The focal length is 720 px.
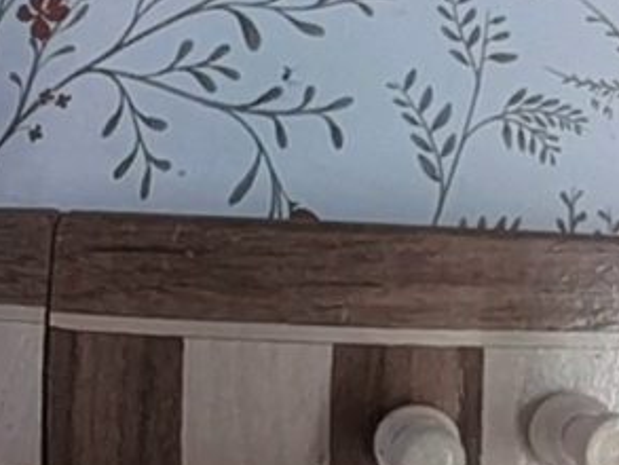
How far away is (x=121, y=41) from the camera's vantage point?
178mm

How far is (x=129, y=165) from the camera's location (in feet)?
0.566

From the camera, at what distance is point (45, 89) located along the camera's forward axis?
0.177 m

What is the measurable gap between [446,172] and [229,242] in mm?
57

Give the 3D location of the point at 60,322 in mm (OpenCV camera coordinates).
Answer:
(-51, 18, 141)

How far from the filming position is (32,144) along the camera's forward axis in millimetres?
175

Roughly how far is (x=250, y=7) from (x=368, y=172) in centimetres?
5.3

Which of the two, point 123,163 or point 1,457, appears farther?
point 123,163

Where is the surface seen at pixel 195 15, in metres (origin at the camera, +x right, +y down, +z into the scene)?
(-0.030, -0.055, 0.178)

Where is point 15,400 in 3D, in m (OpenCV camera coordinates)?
(-0.062, 0.034, 0.139)

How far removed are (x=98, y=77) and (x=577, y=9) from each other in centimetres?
12.5

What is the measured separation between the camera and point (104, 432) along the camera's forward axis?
137mm

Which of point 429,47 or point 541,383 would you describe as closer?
point 541,383

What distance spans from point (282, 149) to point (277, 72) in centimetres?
2.0

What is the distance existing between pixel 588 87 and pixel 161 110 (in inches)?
4.21

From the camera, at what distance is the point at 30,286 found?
0.468 feet

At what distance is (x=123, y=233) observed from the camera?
143 mm

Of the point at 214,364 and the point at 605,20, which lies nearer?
the point at 214,364

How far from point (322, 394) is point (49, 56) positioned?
0.113 metres

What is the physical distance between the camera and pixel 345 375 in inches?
5.39

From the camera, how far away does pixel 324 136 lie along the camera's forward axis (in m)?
0.171
